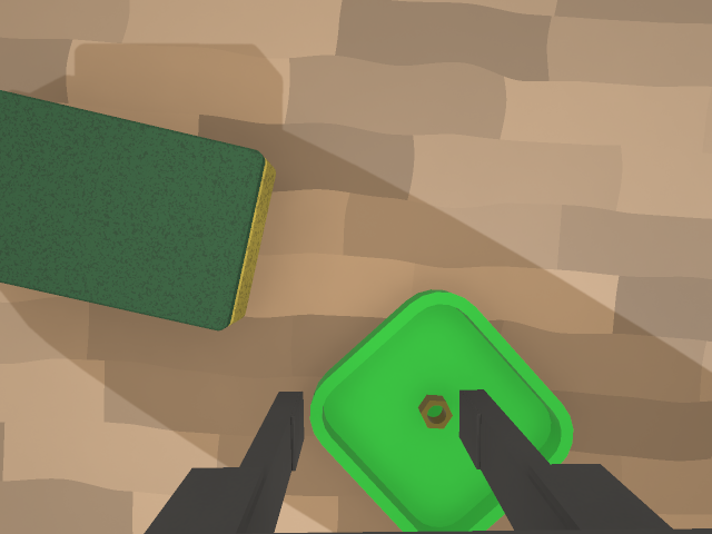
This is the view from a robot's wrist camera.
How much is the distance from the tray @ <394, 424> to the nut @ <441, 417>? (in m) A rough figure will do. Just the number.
0.02
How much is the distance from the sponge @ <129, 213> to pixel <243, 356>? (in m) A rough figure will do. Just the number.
0.08
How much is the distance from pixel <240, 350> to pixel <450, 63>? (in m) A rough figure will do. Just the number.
0.17
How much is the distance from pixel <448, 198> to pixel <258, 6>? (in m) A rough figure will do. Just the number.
0.13
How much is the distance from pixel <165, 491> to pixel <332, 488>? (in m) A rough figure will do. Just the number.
0.08
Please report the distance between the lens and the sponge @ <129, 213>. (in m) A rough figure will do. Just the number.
0.14
